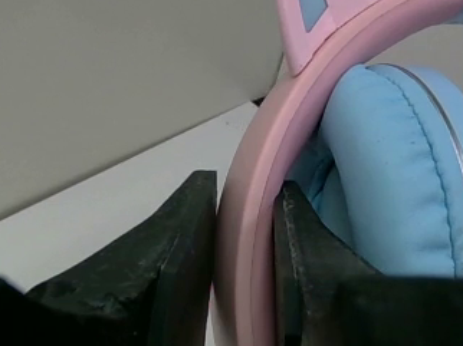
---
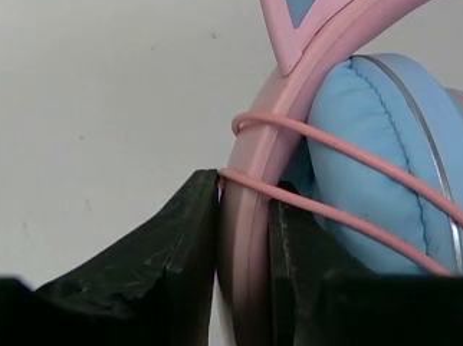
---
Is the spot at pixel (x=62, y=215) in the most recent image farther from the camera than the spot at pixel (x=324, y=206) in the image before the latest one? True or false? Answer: True.
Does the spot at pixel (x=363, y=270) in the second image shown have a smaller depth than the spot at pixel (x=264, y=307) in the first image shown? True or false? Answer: True.
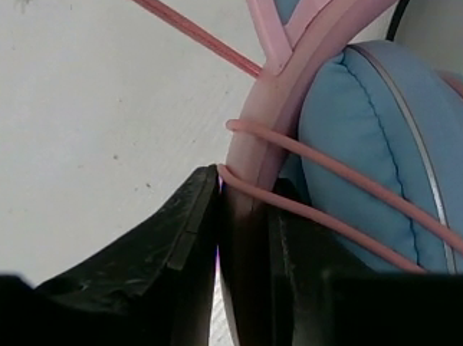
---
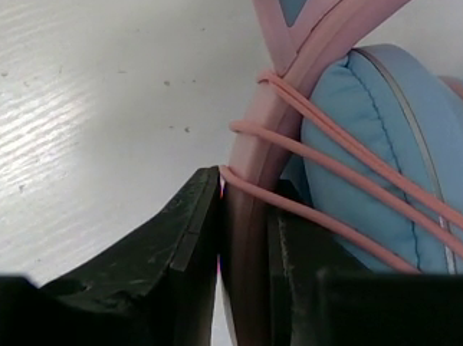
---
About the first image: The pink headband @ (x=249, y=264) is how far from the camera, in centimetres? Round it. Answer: 13
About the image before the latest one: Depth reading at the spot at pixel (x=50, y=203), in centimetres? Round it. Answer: 36
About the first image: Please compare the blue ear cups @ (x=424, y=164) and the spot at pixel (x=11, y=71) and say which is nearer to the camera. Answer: blue ear cups @ (x=424, y=164)
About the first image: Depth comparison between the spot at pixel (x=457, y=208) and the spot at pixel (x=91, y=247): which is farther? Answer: spot at pixel (x=91, y=247)
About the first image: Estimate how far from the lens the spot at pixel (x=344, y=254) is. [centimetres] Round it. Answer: 9
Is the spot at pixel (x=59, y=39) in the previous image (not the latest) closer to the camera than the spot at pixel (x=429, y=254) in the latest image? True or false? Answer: False.
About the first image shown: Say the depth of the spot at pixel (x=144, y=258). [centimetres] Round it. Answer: 9
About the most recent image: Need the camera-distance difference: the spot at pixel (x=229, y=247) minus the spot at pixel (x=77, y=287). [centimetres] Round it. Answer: 5
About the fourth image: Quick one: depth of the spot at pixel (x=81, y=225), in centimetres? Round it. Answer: 29
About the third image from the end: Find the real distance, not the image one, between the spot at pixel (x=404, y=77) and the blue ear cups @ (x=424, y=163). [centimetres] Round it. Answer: 2
